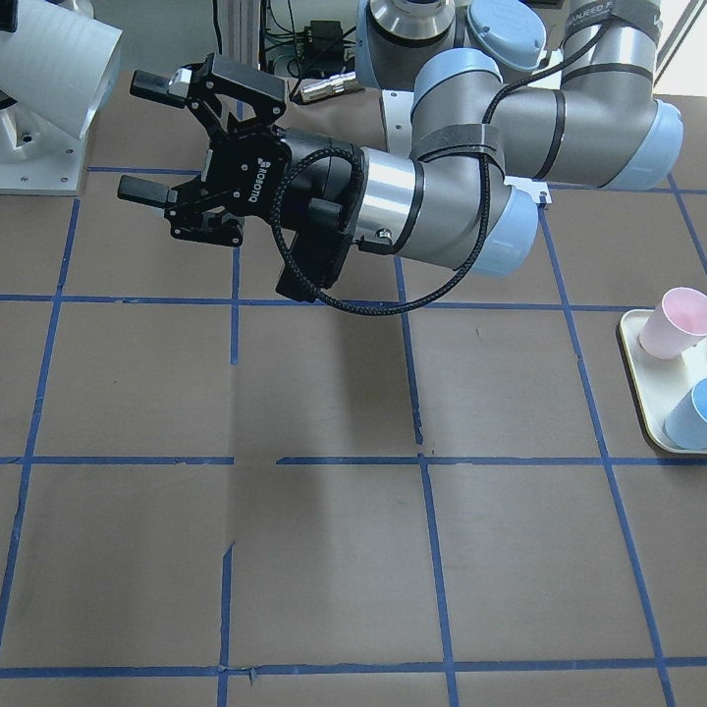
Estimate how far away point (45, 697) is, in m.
0.71
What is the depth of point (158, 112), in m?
1.15
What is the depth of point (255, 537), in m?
0.81
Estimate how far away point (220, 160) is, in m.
0.51
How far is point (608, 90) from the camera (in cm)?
56.2
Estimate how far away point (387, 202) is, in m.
0.51
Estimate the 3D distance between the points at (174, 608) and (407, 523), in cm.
28.8
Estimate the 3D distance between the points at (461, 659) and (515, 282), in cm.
53.4
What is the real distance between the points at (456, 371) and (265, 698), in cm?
47.6
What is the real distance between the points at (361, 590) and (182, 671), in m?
0.21
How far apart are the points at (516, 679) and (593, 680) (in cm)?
8.5
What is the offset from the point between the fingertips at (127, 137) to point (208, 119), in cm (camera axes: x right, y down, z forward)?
6.3, -0.4, -2.8
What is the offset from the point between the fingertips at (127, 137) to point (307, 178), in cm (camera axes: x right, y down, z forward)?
13.3, 3.2, -0.8
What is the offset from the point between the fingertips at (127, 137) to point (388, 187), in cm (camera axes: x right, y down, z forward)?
19.3, 3.5, 0.5
